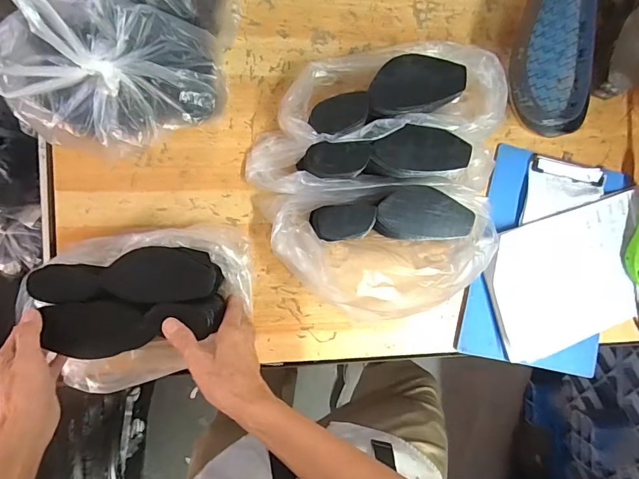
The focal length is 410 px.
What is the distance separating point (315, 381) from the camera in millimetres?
1354

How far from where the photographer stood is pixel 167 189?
56.4 cm

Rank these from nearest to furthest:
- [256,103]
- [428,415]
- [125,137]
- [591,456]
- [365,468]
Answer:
[365,468] → [125,137] → [256,103] → [428,415] → [591,456]

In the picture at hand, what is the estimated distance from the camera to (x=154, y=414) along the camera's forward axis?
1.35 metres

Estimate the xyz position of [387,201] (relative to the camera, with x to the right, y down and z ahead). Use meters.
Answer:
(0.085, -0.048, 0.516)

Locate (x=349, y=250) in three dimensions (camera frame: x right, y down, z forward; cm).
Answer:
(3.8, 1.4, 52.1)

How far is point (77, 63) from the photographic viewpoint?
16.25 inches

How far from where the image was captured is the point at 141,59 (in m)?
0.45

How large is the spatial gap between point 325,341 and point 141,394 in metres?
0.81

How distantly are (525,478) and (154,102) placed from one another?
1.67 meters

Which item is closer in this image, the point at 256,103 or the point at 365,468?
the point at 365,468

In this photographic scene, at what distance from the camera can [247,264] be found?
55.8 cm

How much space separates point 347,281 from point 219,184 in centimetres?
22.5

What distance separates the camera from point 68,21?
415mm

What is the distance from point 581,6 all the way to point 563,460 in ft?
4.74

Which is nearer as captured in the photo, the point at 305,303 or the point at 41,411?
the point at 41,411

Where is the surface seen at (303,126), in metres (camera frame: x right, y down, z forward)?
(-0.019, -0.140, 0.505)

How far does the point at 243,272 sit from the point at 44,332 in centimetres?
23.2

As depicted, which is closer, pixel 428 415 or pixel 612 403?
pixel 428 415

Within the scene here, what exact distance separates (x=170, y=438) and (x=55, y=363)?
1026 millimetres

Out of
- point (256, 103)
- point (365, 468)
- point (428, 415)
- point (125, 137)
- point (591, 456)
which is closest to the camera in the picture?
point (365, 468)

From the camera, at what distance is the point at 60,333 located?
18.19 inches

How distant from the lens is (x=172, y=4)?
459 millimetres
